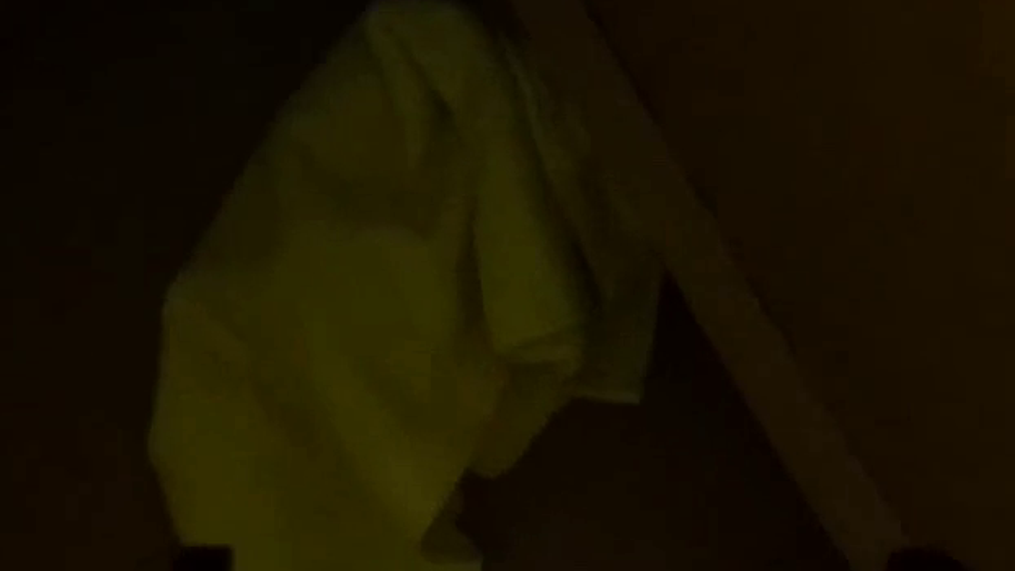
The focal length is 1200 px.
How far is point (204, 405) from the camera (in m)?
0.381
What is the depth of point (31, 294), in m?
0.404
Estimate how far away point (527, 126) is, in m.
0.334
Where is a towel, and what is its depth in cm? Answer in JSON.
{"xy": [343, 366], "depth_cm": 35.9}
